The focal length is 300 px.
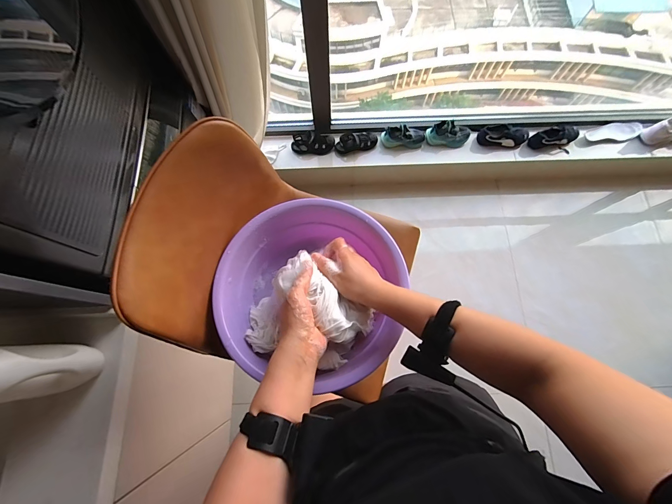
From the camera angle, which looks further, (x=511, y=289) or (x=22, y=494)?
(x=511, y=289)

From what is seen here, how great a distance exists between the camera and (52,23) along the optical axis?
0.585 metres

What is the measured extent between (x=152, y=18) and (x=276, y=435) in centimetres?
84.7

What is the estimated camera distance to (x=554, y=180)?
1520 mm

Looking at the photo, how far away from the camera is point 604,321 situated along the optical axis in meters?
1.329

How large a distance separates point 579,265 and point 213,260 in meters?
1.659

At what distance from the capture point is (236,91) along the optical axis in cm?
90.9

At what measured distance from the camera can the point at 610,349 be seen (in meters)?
1.314

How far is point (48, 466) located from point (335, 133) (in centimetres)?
133.5

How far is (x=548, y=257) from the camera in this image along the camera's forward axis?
1461 millimetres

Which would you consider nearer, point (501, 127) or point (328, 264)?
point (328, 264)

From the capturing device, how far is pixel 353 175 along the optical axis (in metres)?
1.505

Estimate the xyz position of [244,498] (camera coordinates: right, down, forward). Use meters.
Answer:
(-0.090, 0.242, 0.298)

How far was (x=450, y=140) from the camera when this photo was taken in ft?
4.541

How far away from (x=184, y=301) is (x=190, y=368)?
651mm

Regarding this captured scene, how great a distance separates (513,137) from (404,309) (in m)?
1.304

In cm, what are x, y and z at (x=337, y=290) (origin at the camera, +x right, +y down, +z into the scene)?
(0.2, 5.9, 47.0)

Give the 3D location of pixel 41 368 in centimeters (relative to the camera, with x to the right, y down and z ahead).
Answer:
(-46.2, 18.3, 47.6)

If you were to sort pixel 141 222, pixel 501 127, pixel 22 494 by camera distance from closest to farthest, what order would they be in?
pixel 141 222
pixel 22 494
pixel 501 127

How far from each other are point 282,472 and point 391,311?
0.230 m

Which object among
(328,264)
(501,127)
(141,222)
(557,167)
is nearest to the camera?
(141,222)

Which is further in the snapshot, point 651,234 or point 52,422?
point 651,234

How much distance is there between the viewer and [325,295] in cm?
44.1
